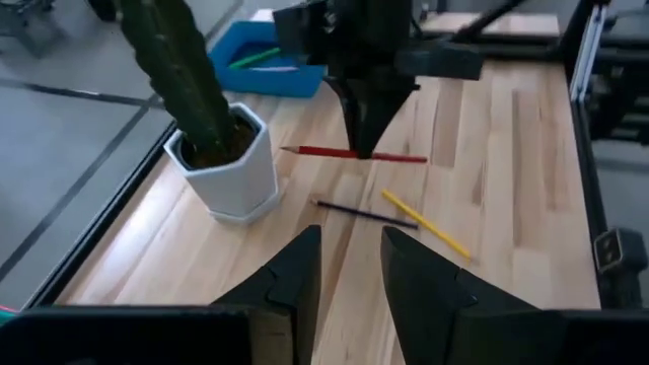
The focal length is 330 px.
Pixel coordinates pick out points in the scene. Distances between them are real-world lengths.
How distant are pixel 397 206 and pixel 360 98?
0.934ft

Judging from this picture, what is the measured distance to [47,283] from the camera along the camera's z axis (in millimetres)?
494

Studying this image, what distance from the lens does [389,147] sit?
58.7 cm

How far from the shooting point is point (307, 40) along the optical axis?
23.7 cm

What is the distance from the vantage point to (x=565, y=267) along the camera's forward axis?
0.424 metres

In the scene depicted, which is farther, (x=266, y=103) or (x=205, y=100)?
(x=266, y=103)

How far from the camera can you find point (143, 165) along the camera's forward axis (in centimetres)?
62.1

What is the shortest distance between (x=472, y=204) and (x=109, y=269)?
57.5cm

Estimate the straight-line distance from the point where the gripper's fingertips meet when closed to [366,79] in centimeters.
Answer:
17.2

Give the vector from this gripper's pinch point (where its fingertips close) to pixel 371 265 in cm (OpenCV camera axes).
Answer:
(5.3, 9.3, 35.2)

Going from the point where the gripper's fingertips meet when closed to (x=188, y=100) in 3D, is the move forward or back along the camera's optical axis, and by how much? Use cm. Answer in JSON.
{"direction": "forward", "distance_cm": 24.9}

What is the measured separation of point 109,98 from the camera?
2388 millimetres

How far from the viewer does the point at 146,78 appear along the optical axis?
248.6 centimetres

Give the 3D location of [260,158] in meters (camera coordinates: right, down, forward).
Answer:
(-0.093, -0.037, 0.457)

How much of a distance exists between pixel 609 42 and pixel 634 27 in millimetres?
88

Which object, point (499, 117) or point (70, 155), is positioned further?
point (70, 155)

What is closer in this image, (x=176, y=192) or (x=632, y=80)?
(x=176, y=192)

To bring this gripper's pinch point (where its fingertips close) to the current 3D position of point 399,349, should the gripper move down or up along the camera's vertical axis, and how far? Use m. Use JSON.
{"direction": "down", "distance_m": 0.179}

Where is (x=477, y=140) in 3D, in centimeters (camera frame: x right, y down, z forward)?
(26.1, -7.9, 56.9)

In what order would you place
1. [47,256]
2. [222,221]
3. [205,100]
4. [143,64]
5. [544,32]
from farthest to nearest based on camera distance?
[47,256]
[544,32]
[222,221]
[205,100]
[143,64]

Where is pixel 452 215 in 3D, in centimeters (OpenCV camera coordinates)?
(18.8, 4.5, 49.0)

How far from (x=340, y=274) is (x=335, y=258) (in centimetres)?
2.6

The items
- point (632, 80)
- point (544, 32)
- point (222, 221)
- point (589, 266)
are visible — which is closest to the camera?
point (589, 266)

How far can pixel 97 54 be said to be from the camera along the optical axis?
9.214 feet

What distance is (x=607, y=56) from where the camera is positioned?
2.029 feet

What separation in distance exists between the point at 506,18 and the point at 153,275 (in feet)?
2.937

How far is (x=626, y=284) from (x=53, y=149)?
9.109ft
